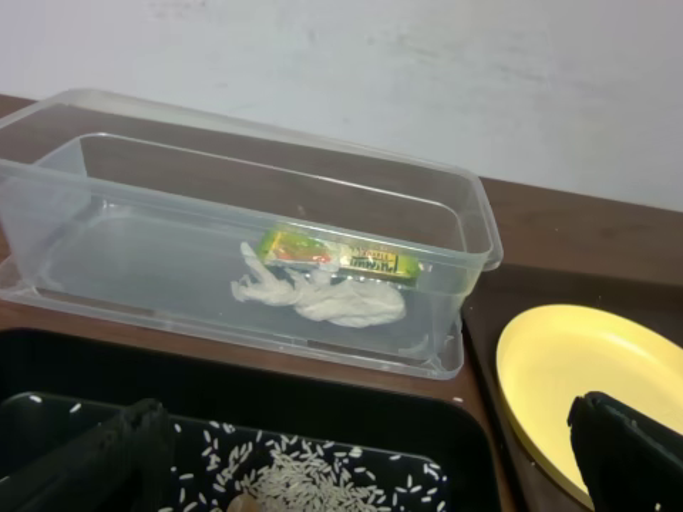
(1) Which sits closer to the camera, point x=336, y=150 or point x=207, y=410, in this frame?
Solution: Pretty sure it's point x=207, y=410.
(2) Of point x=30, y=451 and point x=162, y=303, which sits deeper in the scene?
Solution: Point x=162, y=303 is further away.
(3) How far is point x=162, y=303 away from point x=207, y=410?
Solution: It comes to 3.5 in.
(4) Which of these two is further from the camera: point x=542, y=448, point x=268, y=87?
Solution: Point x=268, y=87 is farther.
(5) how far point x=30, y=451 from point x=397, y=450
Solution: The distance is about 7.3 in.
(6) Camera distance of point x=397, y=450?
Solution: 10.2 in from the camera.
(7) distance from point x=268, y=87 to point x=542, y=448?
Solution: About 18.7 in apart.
